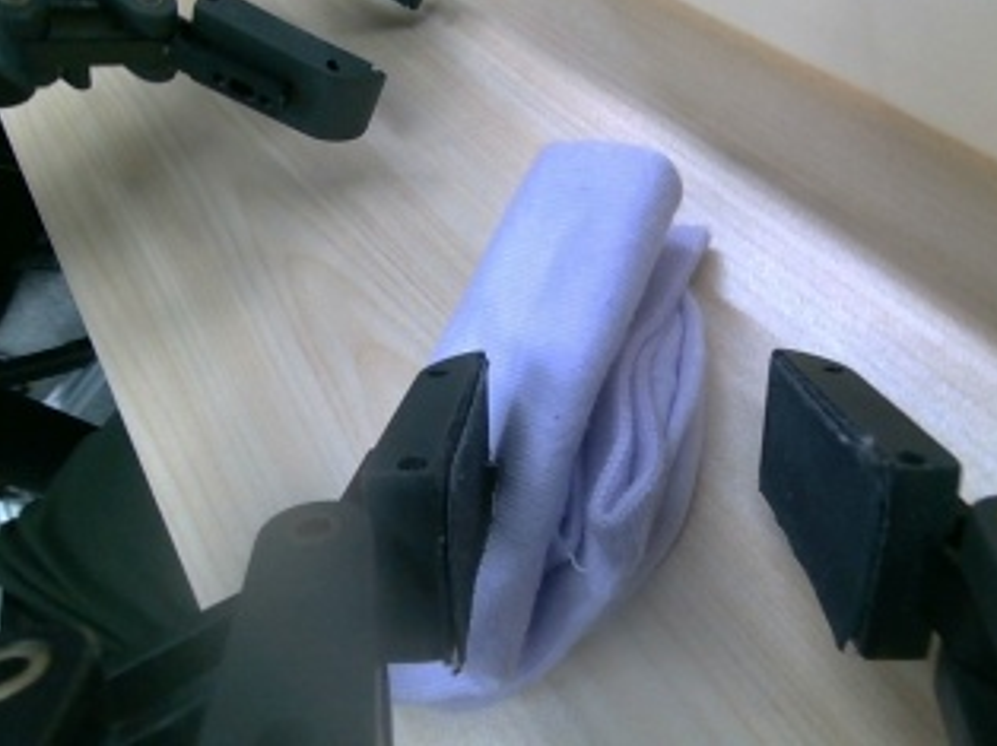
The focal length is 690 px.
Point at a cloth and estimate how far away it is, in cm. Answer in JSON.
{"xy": [579, 309], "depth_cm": 10.6}
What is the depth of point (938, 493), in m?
0.066
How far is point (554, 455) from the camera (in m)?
0.094
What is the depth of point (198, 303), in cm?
20.2
